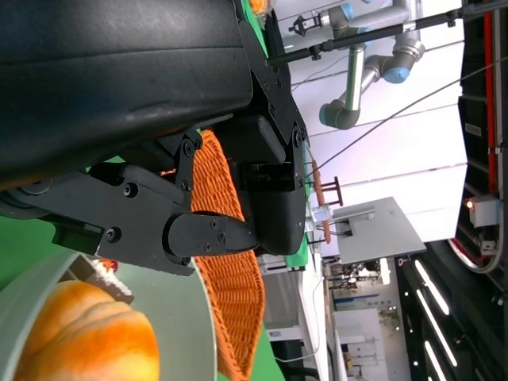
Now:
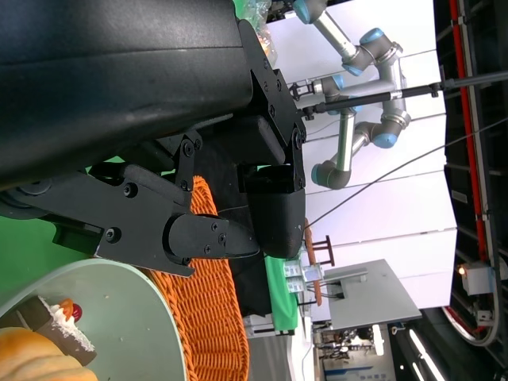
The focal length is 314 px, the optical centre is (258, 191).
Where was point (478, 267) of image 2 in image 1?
[486, 200]
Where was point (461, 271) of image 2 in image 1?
[469, 204]
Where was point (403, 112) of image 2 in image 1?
[417, 42]
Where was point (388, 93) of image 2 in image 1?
[400, 25]
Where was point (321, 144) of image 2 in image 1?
[329, 81]
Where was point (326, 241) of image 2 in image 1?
[335, 182]
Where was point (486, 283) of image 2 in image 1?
[493, 215]
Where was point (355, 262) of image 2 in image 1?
[363, 200]
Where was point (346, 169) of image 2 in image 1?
[355, 108]
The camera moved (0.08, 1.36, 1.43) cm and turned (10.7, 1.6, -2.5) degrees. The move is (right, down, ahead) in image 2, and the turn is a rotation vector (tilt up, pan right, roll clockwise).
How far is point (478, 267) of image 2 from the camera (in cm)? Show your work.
Match in image 1: (486, 200)
Lens distortion: small
With the camera's turn undone = (486, 200) rotated by (-10.7, -1.6, 2.5) degrees = (477, 269)
Parallax in y = 269 - 267 = 2 px, too small to triangulate
Depth by eye ~ 388.6 cm
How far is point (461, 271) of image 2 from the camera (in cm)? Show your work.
Match in image 1: (469, 204)
Lens distortion: small
With the camera's turn undone = (469, 204) rotated by (-10.7, -1.6, 2.5) degrees = (460, 272)
Parallax in x = 460 - 461 = -1 px, too small to triangulate
Depth by eye ~ 400.2 cm
